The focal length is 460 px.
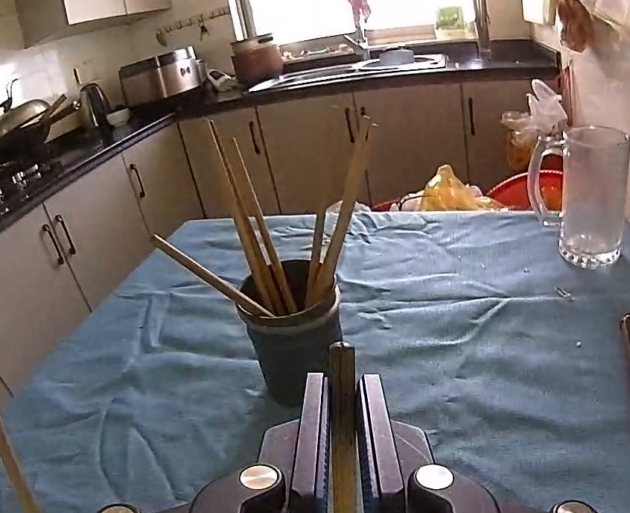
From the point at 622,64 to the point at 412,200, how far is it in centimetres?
55.5

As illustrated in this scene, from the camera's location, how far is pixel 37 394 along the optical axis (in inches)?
16.90

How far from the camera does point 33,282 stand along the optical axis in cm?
108.1

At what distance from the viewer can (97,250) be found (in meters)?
1.324

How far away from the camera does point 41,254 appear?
1108 mm

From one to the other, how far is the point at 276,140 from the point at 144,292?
1.168 meters

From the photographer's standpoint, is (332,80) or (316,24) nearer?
(332,80)

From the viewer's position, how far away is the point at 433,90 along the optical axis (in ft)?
4.580

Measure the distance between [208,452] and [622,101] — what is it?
3.010ft

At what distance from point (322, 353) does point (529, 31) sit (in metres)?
1.805

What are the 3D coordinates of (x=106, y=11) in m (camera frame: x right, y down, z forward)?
(-0.881, -1.023, 1.571)

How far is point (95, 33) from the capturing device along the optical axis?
1.866 meters

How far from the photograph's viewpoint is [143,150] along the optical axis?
1.535 metres

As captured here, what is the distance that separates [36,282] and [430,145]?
1306mm

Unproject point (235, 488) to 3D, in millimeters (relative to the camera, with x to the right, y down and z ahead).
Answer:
(-15, 41, 74)

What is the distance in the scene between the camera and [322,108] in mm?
1539

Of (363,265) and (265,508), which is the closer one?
(265,508)

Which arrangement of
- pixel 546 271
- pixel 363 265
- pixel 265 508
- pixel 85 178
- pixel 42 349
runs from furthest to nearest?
pixel 85 178 > pixel 42 349 > pixel 363 265 > pixel 546 271 > pixel 265 508

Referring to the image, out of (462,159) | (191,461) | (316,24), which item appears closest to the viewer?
(191,461)

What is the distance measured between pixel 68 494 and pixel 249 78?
6.124 feet

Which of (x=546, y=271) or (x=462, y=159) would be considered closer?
(x=546, y=271)

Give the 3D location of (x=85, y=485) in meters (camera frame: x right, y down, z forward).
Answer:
(-0.200, 0.193, 0.321)

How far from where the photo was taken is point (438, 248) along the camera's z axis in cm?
55.6
